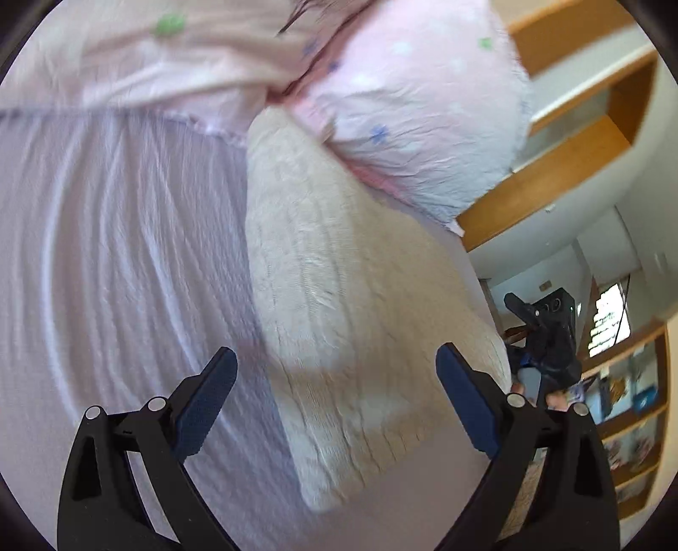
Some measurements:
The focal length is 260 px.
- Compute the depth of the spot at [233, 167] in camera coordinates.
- 17.6 centimetres
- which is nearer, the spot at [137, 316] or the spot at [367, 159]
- the spot at [137, 316]
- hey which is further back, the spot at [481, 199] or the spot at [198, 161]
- the spot at [481, 199]
